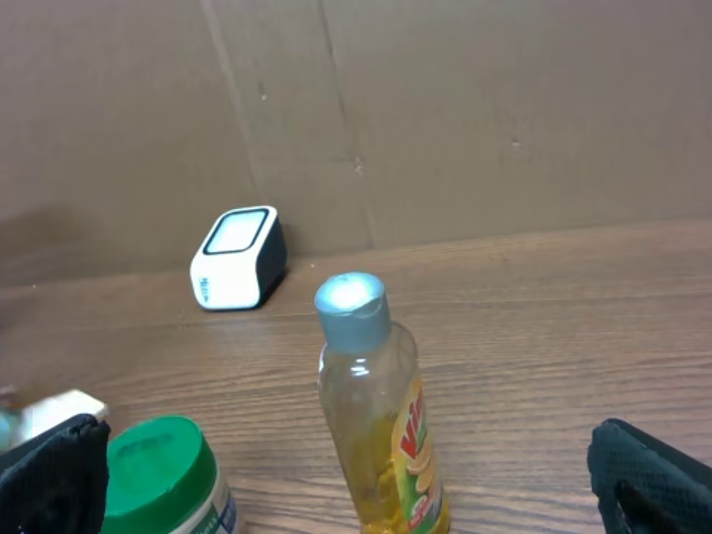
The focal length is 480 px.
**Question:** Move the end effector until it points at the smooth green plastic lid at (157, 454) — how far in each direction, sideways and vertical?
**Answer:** Left: 4.3 in, then down: 5.1 in

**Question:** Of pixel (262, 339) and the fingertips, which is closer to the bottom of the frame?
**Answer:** The fingertips

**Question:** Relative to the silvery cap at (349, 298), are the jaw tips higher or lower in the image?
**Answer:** Lower

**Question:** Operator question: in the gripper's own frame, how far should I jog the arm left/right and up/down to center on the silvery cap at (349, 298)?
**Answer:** Left: 0.2 in, then down: 1.0 in

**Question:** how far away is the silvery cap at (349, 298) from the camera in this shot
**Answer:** 8.0 in

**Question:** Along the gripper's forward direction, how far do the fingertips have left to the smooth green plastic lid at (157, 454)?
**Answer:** 4.7 in

